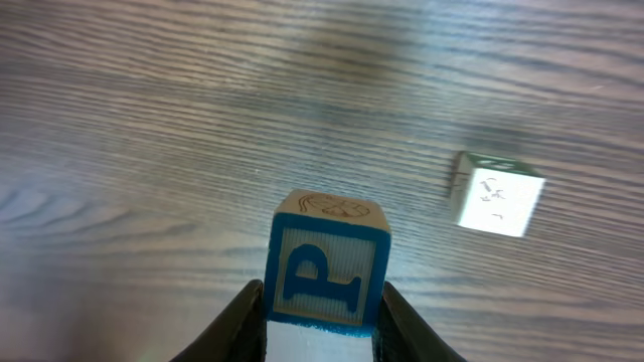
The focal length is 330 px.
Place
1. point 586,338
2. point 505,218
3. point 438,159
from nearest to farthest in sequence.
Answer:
point 505,218
point 438,159
point 586,338

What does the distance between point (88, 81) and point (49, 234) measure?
0.129 meters

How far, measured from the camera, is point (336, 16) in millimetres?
161

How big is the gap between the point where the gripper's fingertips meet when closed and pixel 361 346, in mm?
162

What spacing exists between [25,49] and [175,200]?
0.126 metres

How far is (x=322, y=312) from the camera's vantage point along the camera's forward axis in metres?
0.081

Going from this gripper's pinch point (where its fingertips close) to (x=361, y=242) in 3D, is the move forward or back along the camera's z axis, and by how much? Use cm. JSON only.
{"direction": "back", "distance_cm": 1.7}

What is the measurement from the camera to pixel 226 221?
0.702ft

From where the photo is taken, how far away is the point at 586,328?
0.195m

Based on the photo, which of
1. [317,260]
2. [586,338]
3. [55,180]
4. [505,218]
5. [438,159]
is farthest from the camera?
[55,180]

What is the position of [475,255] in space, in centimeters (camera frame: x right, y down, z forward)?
(9.2, 4.5, 19.2)

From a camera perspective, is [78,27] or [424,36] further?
[78,27]

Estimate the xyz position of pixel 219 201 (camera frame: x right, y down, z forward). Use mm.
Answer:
(-64, 14, 209)

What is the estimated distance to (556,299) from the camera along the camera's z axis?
192 millimetres

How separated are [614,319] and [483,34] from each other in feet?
0.598

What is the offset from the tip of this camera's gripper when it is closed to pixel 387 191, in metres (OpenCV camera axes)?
(0.040, -0.028, 0.093)

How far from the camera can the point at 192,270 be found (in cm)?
23.3

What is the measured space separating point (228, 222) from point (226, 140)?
0.055 metres

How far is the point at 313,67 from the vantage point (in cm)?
17.2

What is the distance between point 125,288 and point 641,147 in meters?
0.336

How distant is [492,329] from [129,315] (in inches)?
10.61

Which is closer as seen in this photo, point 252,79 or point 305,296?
point 305,296

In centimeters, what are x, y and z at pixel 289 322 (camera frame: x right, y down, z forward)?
(-0.7, 3.6, 8.2)

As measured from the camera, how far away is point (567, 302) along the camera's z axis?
19.2 cm

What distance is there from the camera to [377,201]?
19.1cm

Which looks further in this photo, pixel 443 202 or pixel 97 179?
pixel 97 179

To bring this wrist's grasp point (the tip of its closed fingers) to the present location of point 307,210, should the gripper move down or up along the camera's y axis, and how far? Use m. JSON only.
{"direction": "up", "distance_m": 0.027}
